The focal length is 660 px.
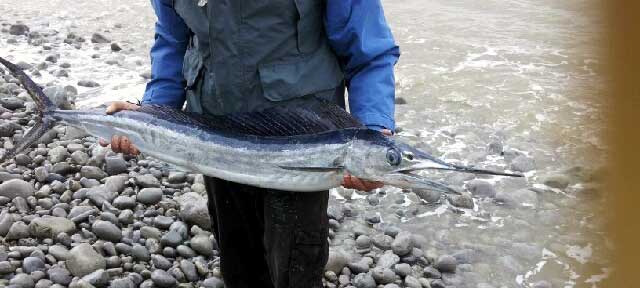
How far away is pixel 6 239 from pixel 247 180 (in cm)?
218

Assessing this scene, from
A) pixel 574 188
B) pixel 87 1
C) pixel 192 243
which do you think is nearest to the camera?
pixel 192 243

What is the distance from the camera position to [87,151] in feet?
16.6

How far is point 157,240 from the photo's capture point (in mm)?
3840

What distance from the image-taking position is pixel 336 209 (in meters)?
4.50

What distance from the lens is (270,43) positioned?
7.14 feet

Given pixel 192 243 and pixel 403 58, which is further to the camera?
pixel 403 58

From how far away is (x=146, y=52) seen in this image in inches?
360

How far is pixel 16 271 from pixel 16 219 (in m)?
0.57

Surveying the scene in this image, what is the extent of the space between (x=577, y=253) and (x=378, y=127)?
127 centimetres

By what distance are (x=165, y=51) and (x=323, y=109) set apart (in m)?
0.87

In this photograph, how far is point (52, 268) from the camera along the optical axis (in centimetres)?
337

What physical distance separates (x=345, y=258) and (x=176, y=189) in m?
1.45

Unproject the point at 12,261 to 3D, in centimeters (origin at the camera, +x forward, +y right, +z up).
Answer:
(338, -159, -61)

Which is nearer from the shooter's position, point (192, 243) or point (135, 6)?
point (192, 243)

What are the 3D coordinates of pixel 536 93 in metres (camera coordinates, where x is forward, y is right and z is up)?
(7.49, 2.47, 0.58)

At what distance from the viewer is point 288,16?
7.10 feet

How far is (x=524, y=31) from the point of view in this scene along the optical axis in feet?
32.2

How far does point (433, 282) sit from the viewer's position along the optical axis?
3768mm

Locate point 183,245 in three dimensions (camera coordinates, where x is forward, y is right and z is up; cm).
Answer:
(379, -79, -59)

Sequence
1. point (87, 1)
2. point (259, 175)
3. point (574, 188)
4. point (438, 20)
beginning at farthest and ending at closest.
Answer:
point (87, 1), point (438, 20), point (574, 188), point (259, 175)

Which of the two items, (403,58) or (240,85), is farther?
(403,58)

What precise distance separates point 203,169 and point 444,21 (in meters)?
8.97
